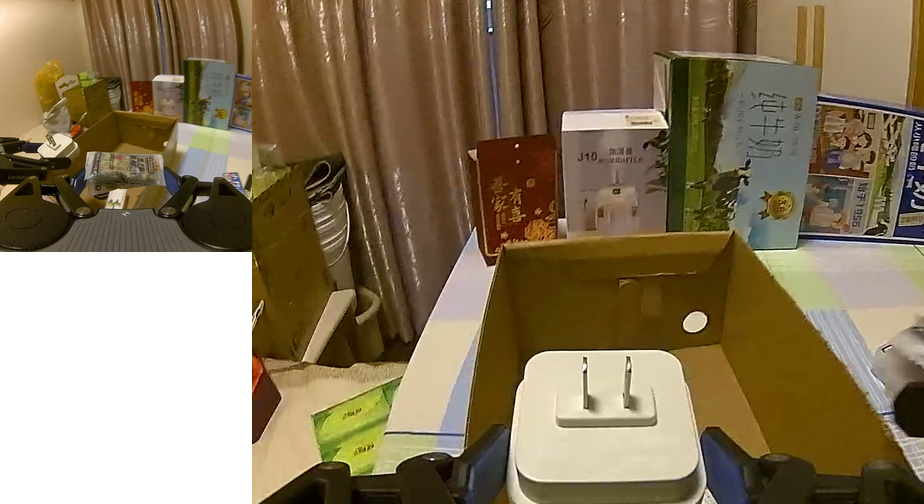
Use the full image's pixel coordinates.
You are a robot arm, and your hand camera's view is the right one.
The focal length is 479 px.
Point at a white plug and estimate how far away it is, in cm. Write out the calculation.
Location: (604, 436)
Opposite edges: (510, 444), (699, 442)
Size in the image = √((699 - 510)² + (444 - 442)²) = 189 px
True size ≈ 5.4 cm
Distance from the camera = focal length × true size / size in the image = 479 × 5.4 / 189 = 13.7 cm
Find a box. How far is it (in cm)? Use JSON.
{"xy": [780, 324], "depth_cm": 34.4}
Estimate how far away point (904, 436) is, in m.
0.37
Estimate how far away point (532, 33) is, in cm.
124.6
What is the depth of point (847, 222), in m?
0.68
